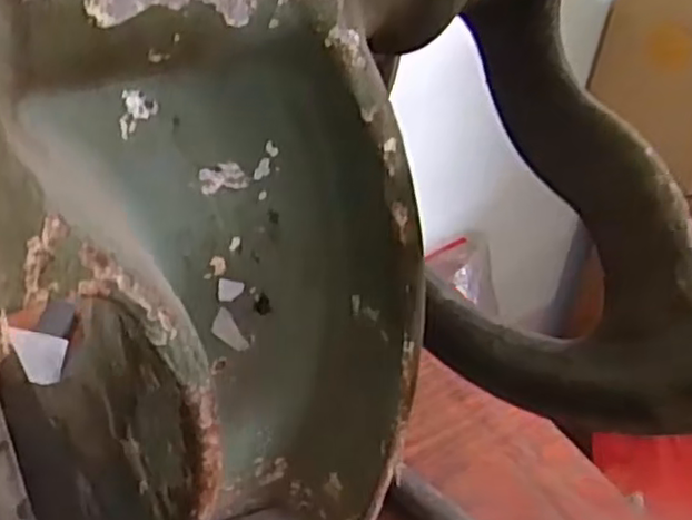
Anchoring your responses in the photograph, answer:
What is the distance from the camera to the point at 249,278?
1.101 ft

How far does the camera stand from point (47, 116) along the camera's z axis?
244mm

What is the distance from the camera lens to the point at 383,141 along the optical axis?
11.06 inches

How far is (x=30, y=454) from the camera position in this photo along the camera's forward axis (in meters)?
0.365

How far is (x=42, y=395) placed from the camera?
1.293 ft

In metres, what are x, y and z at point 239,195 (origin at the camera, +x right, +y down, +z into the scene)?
(-0.043, -0.026, 0.308)

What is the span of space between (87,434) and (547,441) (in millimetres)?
291

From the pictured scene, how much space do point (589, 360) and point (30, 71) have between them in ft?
0.740

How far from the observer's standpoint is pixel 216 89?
273 millimetres

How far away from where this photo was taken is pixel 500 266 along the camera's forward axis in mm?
875

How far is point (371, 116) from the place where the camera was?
0.272m

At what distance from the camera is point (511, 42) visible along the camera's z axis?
30.9 cm

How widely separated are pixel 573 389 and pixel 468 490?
0.176 metres

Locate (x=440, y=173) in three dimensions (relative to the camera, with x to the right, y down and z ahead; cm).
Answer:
(10.8, -9.9, 89.3)

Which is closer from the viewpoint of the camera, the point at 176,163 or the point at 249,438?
the point at 176,163

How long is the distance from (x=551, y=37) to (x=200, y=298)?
0.174m

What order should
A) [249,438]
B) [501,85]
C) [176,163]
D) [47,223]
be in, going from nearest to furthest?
1. [47,223]
2. [176,163]
3. [501,85]
4. [249,438]

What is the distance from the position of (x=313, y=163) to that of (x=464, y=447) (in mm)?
251

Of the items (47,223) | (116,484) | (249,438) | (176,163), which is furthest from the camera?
(249,438)

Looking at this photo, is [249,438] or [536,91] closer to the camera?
[536,91]

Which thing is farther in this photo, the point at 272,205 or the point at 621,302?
the point at 272,205

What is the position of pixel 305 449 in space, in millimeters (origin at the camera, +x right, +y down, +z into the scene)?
(-23, 105, 423)

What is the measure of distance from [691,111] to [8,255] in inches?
27.73
